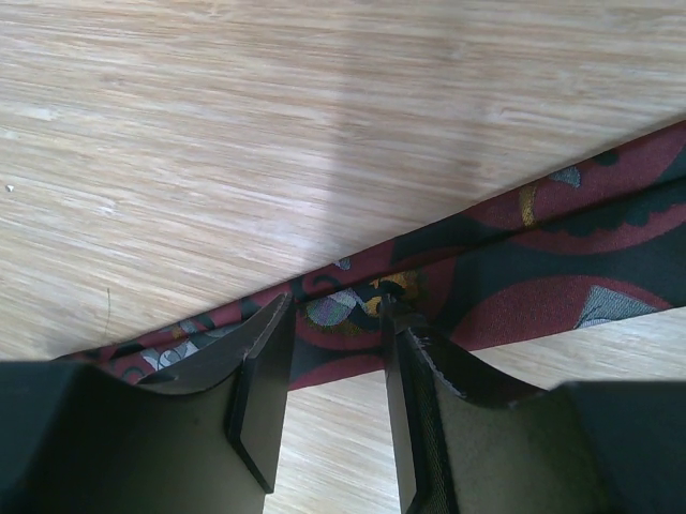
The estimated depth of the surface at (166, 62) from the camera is 15.8 cm.
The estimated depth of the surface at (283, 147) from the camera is 15.1 cm.
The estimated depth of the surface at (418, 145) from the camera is 13.5 cm.
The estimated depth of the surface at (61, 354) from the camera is 22.9 cm.
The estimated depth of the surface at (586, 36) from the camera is 11.3 cm.
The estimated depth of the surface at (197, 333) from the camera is 18.8 cm.
